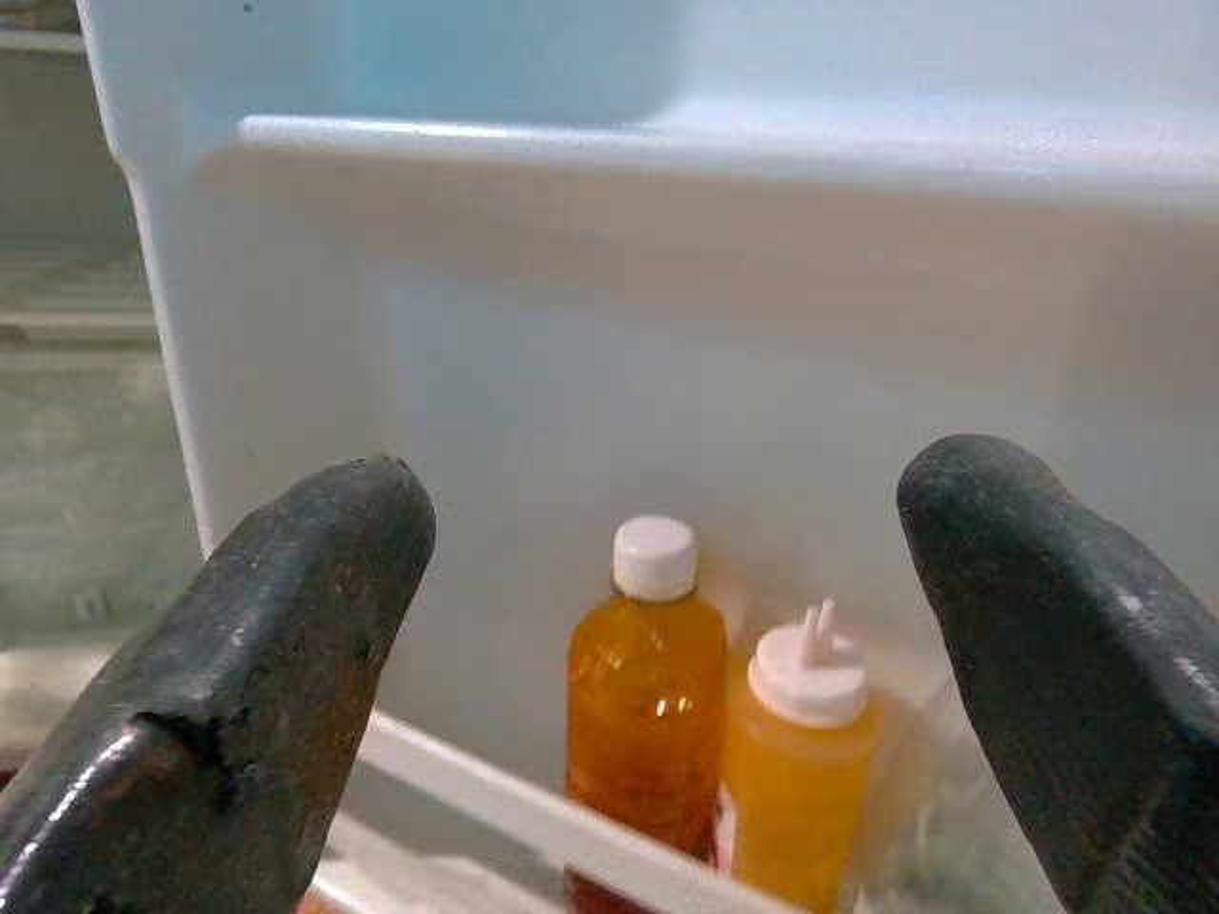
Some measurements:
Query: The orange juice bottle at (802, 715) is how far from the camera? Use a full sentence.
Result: The orange juice bottle at (802, 715) has a depth from the camera of 23.6 centimeters.
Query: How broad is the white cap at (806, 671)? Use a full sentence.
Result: Side to side, the width of the white cap at (806, 671) is about 3.4 centimeters.
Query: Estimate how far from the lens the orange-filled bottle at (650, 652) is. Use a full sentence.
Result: The orange-filled bottle at (650, 652) is at a depth of 25.6 centimeters.
